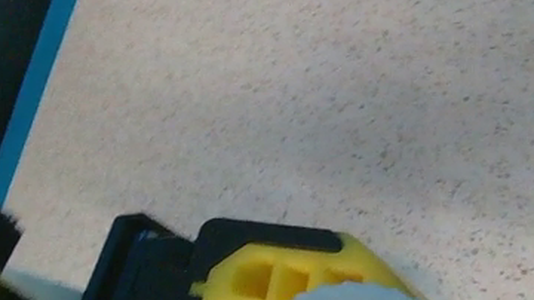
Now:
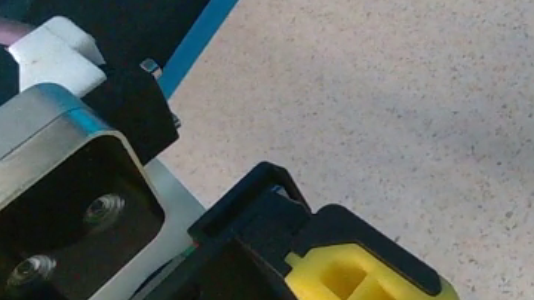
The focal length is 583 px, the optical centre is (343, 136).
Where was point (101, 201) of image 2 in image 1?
moved
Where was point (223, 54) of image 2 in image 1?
[67, 81]
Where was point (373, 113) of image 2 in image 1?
[230, 95]
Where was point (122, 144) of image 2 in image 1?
moved
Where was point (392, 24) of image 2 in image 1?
[226, 0]
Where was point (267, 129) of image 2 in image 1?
[131, 145]
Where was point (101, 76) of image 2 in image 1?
moved
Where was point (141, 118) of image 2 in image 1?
moved
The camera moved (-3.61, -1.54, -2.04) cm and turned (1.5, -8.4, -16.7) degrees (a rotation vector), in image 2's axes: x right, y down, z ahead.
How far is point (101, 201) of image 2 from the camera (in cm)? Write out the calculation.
In image 1: it moved, so can't triangulate
Depth by eye ≈ 12.3 cm
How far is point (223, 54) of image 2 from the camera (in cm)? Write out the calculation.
In image 1: (67, 81)
Lens distortion: small
With the camera's turn undone = (67, 81) rotated by (-1.5, 8.4, 16.7) degrees = (188, 38)
Parallax in x = 188 − 223 = -35 px
Pixels from centre = 188 − 343 = -155 px
Depth = (focal length × move right − pixels from centre × move ahead) ÷ parallax = (583 × (-3.61) − (-155) × (-2.04)) ÷ (-35) = (-2104.63 − 316.2) ÷ (-35) = -2420.83 ÷ (-35) = 69.2 cm
